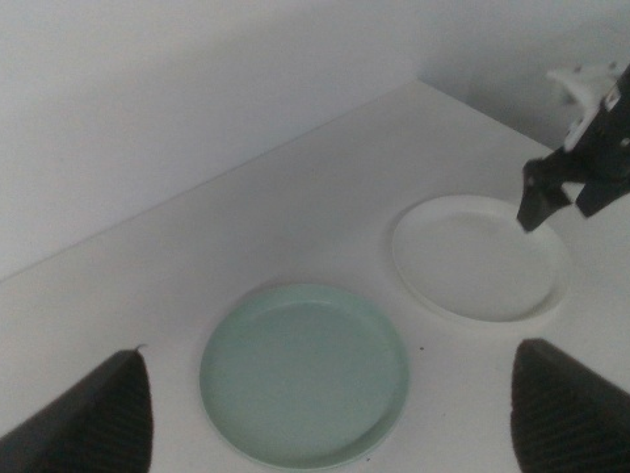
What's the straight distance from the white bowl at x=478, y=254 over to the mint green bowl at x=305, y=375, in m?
0.241

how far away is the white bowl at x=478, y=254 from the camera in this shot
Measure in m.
0.650

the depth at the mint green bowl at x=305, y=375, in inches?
21.4

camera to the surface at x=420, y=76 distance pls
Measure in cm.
92.0

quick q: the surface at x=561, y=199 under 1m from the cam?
yes

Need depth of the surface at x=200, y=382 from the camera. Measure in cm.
52.4

